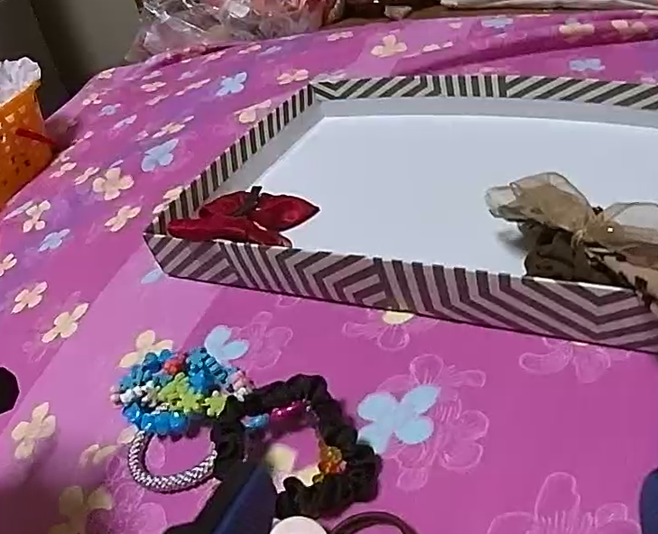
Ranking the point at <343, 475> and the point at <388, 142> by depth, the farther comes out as the point at <388, 142>.
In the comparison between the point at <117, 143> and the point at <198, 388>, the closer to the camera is the point at <198, 388>.
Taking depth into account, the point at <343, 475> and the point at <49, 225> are 47 cm apart.
